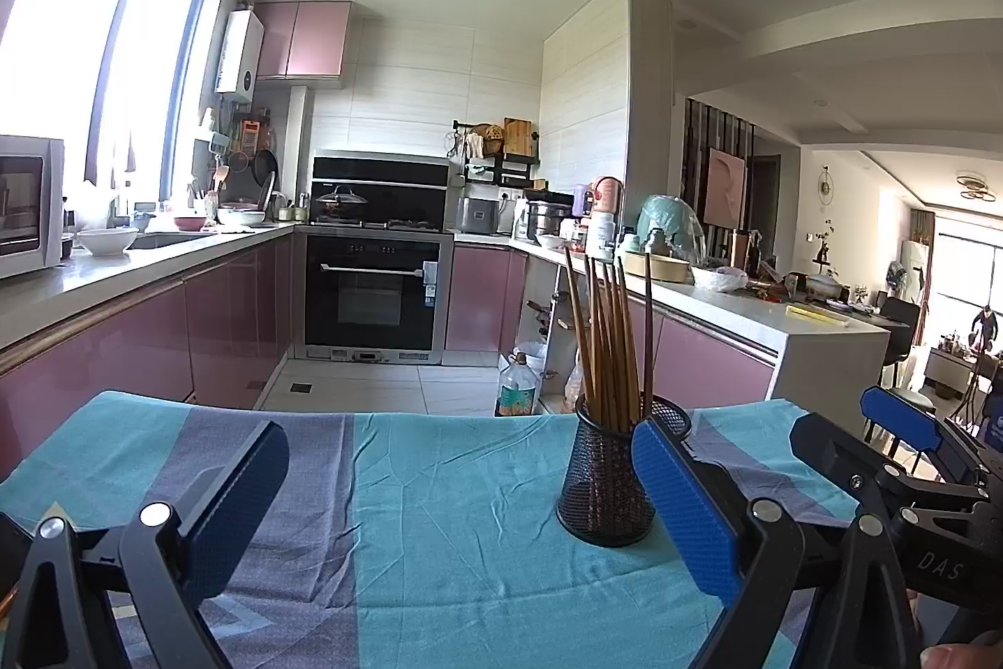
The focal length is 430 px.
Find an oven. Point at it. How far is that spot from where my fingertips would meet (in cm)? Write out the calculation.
Where the fingertips would meet: at (457, 412), depth ≈ 13.1 cm
Oven: at (375, 289), depth ≈ 235.7 cm
Forward = object depth - fingertip depth = 235.7 - 13.1 = 222.6 cm
Right of the fingertips ≈ -45.7 cm
Down from the fingertips ≈ -9.6 cm
Distance = √(forward² + right² + down²) = √(222.6² + (-45.7)² + (-9.6)²) = 227.4 cm
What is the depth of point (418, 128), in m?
2.698
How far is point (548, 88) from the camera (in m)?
2.645
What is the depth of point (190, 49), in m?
1.659
